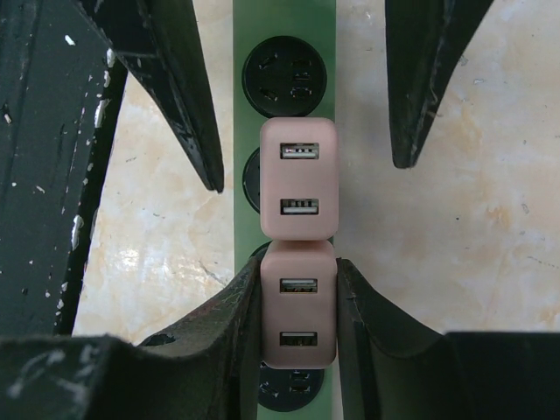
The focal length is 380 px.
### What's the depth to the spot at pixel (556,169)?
Roughly 185 millimetres.

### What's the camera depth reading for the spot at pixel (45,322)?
Roughly 215 millimetres.

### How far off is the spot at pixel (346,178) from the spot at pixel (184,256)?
Roughly 96 millimetres.

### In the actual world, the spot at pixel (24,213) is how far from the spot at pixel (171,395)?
Roughly 205 millimetres.

